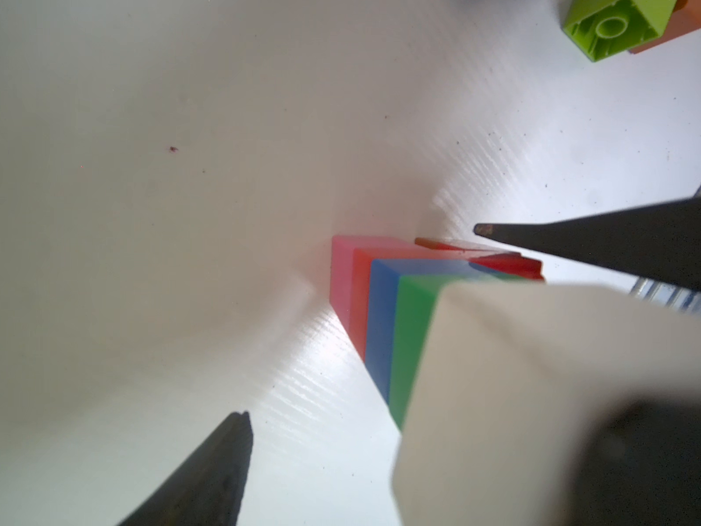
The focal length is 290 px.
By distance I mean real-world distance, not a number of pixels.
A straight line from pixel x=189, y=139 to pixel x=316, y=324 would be 8.8 cm long.
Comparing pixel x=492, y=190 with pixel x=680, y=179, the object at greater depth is pixel x=680, y=179.
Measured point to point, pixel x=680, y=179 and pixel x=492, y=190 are 17.3 cm apart.
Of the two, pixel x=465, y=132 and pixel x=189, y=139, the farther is pixel x=465, y=132.
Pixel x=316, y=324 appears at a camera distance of 14.1 cm.
